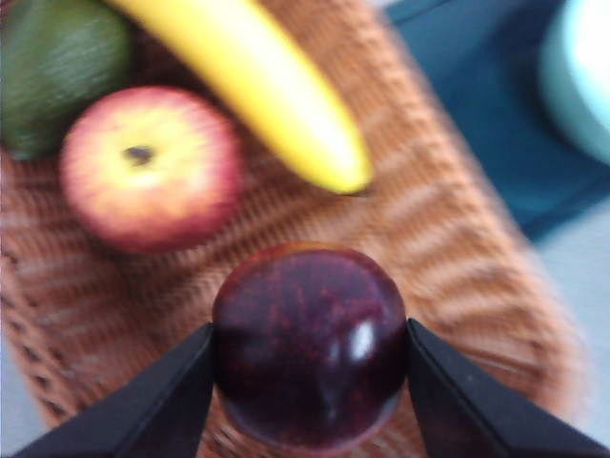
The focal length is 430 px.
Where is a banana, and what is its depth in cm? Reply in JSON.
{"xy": [257, 85], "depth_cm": 19.1}
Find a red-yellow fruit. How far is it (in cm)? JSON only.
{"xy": [147, 167], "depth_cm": 16.0}
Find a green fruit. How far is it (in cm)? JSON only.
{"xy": [57, 71], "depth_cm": 17.9}
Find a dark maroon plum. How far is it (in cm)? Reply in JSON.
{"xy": [310, 344], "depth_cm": 10.0}
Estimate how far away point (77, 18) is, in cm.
18.1
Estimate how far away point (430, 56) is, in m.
0.260
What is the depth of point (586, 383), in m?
0.242
